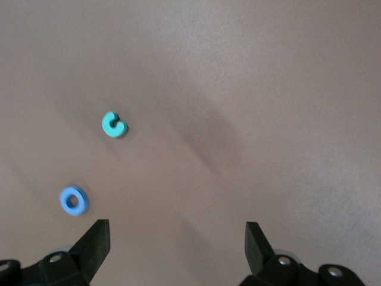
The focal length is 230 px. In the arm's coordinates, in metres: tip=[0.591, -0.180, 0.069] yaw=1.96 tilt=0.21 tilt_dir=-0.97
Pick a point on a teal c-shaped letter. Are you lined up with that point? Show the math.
Teal c-shaped letter: pixel (113, 125)
Where the gripper would land: (196, 196)
Offset right in the image: about -0.087 m
Offset up in the image: about 0.073 m
Image right, in the arm's axes = (cos(yaw), sin(yaw)) = (cos(1.96), sin(1.96)) = (-0.379, 0.925)
Image up, in the arm's axes = (-sin(yaw), cos(yaw)) = (-0.925, -0.379)
Move = offset right * image right + offset up * image up = -0.087 * (-0.379, 0.925) + 0.073 * (-0.925, -0.379) = (-0.035, -0.108) m
New position = tip + move = (0.591, -0.180) + (-0.035, -0.108) = (0.556, -0.288) m
Distance to move = sqrt((-0.035)^2 + (-0.108)^2) = 0.114 m
Lined up (within 0.02 m)? 0.114 >= 0.02, so no
